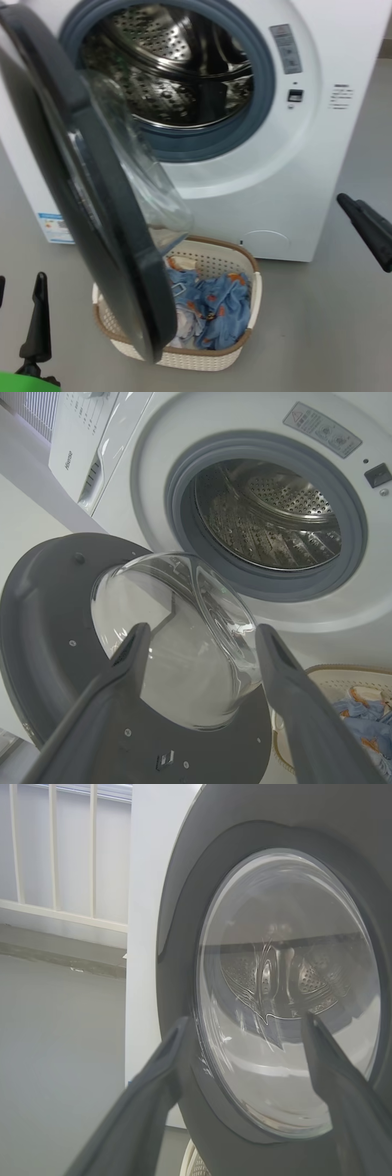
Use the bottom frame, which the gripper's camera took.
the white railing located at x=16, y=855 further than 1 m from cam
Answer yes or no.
Yes
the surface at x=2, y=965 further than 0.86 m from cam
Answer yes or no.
Yes
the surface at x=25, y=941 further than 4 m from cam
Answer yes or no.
No
